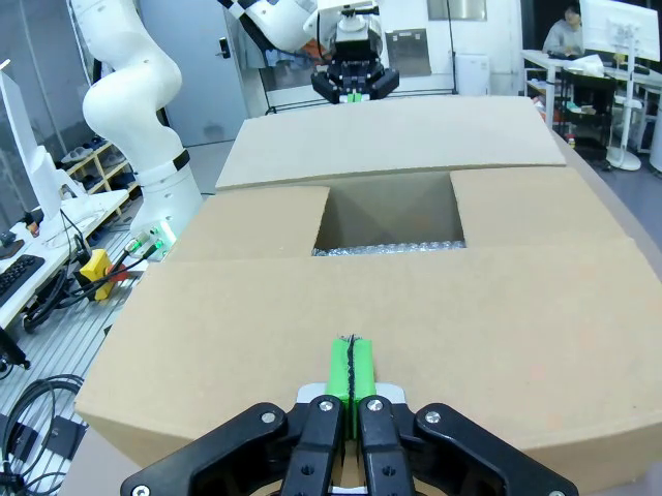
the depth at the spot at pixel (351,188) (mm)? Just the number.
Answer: 344
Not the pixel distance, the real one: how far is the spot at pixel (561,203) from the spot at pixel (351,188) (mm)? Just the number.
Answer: 185
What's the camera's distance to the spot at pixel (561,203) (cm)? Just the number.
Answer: 24.2
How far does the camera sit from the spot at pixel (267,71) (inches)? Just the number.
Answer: 150.4
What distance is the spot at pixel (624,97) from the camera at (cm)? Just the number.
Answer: 209.9
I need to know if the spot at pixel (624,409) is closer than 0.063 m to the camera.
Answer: No.
